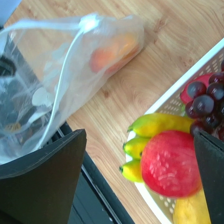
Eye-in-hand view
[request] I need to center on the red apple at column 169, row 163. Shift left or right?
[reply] right
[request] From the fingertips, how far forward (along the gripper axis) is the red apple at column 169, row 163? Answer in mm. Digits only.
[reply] 10
